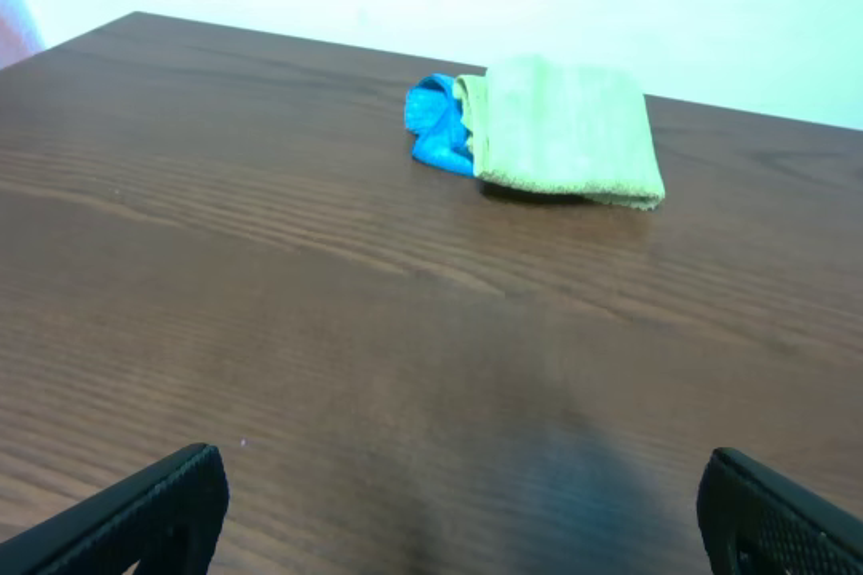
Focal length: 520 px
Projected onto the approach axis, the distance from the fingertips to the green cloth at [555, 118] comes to 33 cm.
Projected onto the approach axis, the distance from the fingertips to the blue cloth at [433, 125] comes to 37 cm.
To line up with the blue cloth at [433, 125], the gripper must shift left.
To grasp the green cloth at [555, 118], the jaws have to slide right.
